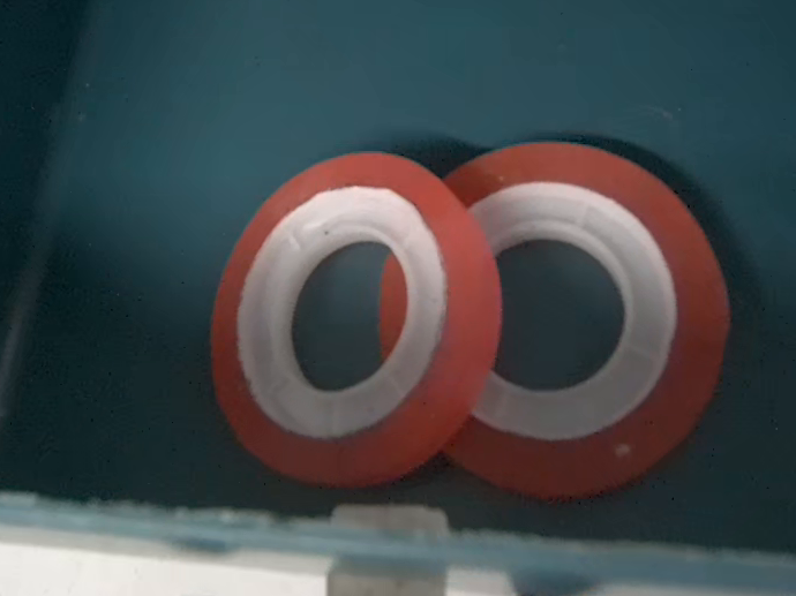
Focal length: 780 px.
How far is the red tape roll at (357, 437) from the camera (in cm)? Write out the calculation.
True size ≈ 5.1 cm
Opposite edges: (281, 471), (430, 173)
Size in the image = √((430 - 281)² + (471 - 173)²) = 333 px
Depth = focal length × true size / size in the image = 780 × 5.1 / 333 = 11.9 cm
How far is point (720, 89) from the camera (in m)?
0.13
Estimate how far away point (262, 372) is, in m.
0.13
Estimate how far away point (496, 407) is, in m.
0.12
